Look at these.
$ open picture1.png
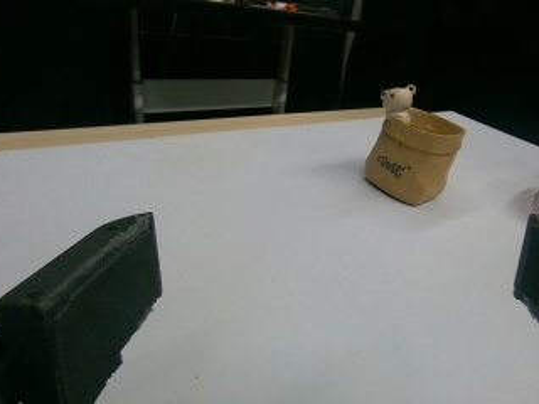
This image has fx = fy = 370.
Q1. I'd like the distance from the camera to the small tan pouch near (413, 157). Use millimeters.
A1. The small tan pouch near (413, 157) sits 331mm from the camera.

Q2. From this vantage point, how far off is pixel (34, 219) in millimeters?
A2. Looking through the camera, pixel (34, 219) is about 264mm away.

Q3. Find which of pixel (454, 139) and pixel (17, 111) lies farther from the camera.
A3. Of the pair pixel (454, 139) and pixel (17, 111), the one farther out is pixel (17, 111).

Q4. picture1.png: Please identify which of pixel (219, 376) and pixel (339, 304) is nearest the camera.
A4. Measured from the camera, the closer of pixel (219, 376) and pixel (339, 304) is pixel (219, 376).

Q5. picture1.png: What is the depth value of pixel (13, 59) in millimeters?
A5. The camera depth at pixel (13, 59) is 1283mm.

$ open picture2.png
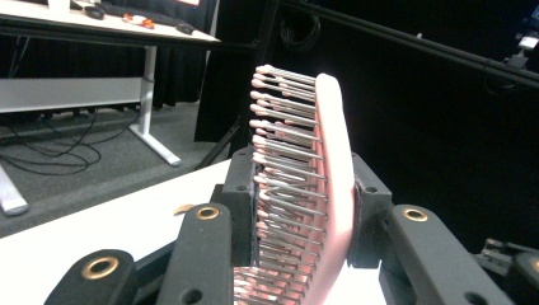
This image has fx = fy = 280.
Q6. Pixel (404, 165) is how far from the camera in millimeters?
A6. Looking through the camera, pixel (404, 165) is about 1207mm away.

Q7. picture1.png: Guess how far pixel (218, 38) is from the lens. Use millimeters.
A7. The camera is separated from pixel (218, 38) by 1719mm.

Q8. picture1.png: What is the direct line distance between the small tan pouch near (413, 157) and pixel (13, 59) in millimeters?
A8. distance from the small tan pouch near (413, 157) to pixel (13, 59) is roughly 1430mm

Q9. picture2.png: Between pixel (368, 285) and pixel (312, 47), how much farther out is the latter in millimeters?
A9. The distance from the camera to pixel (312, 47) minus the distance to pixel (368, 285) comes out to 943mm.

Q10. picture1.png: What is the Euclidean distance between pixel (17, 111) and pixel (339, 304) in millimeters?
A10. The Euclidean distance from pixel (17, 111) to pixel (339, 304) measures 1517mm.

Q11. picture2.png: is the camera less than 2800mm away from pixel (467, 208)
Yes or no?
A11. yes

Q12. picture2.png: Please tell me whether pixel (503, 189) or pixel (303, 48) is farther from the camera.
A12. Checking pixel (503, 189) against pixel (303, 48), the farther from the camera turns out to be pixel (303, 48).

